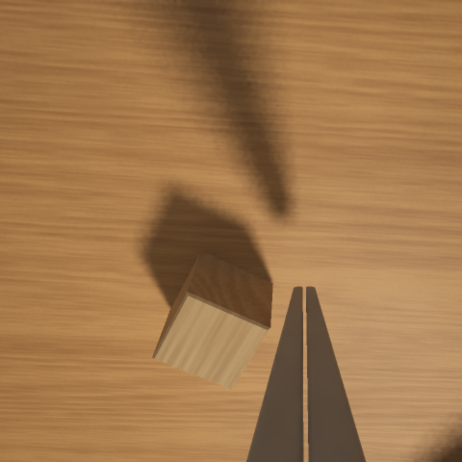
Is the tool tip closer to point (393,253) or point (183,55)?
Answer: point (393,253)
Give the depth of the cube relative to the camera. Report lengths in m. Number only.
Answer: 0.120
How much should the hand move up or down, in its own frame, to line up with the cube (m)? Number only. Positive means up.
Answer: -0.004
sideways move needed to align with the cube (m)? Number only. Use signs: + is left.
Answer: +0.021
